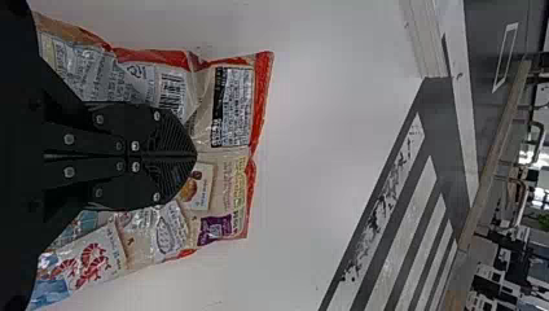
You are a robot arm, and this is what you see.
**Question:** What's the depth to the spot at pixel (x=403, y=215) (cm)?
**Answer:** 282

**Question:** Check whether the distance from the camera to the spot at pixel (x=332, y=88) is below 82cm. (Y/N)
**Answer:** Y.

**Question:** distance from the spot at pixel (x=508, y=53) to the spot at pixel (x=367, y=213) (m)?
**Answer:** 5.14

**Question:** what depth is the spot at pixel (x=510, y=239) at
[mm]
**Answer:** 6948

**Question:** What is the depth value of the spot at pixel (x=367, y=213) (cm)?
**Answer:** 223

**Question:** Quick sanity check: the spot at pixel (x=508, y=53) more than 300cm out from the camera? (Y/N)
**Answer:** Y.

